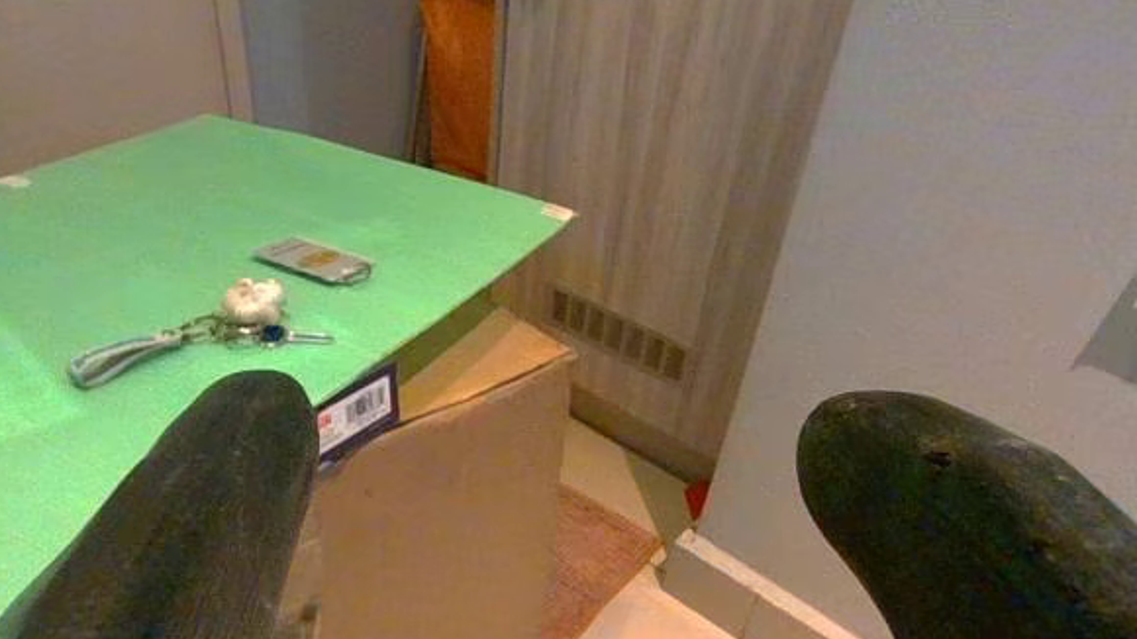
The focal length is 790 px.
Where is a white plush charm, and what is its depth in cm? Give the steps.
Position in the image: (249, 302)
Edge pixels: (222, 301), (283, 301)
Span in the image = 283 - 222 = 61 px
Physical span ≈ 3.6 cm
Depth = focal length × physical span / span in the image = 790 × 3.6 / 61 = 46.6 cm
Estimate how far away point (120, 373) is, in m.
0.440
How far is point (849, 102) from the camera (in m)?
0.684
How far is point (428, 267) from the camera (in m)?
0.582
